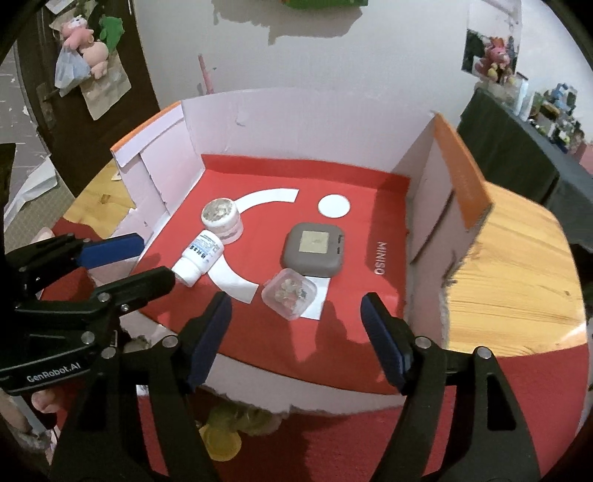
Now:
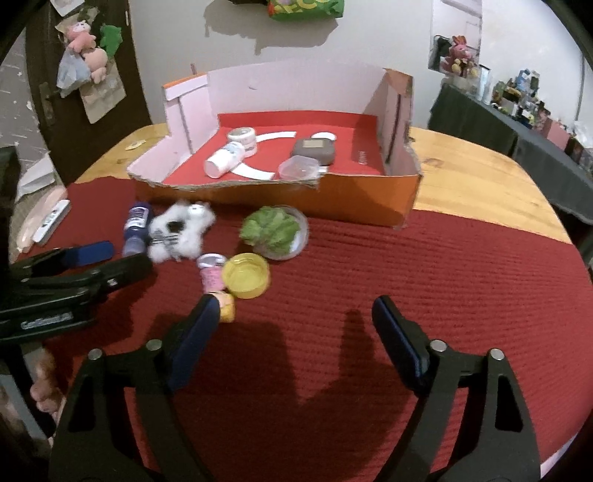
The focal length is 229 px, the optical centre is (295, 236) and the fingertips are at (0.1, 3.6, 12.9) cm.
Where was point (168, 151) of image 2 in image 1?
[136, 224]
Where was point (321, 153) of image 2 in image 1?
[322, 265]
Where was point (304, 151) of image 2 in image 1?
[298, 260]
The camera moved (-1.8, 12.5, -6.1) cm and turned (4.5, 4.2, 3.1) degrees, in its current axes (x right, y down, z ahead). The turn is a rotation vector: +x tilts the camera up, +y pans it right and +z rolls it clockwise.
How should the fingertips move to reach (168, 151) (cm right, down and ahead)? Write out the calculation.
Match in image 1: (136, 224)
Lens distortion: too large to triangulate
Depth ≈ 24.7 cm
Right of the camera ≈ -16.4 cm
Down from the camera ≈ -10.9 cm
From the fingertips = (right, down, depth) - fingertips = (-16.4, -10.9, 24.7) - (0.1, 3.6, 12.9) = (-16.5, -14.5, 11.8) cm
Between the fingers? no
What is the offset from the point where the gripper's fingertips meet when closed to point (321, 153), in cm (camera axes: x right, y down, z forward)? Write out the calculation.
Match in image 1: (322, 265)
Lens distortion: small
Corrected for the turn = (322, 265) rotated by (-4.5, -4.2, -3.1) degrees = (307, 282)
Shift in y = 282 - 153 = 129 px
Pixels from centre = 282 - 236 = 46 px
Depth = (focal length · move down - pixels from centre · move ahead) / shift = (229 · 12.5 - 46 · (-6.1)) / 129 = (2862.5 - (-280.6)) / 129 = 3143.1 / 129 = 24.4 cm
Right of the camera ≈ 3.0 cm
Down from the camera ≈ -9.2 cm
From the fingertips = (right, down, depth) - fingertips = (3.0, -9.2, 24.4) - (0.1, 3.6, 12.9) = (2.9, -12.8, 11.5) cm
Between the fingers? no
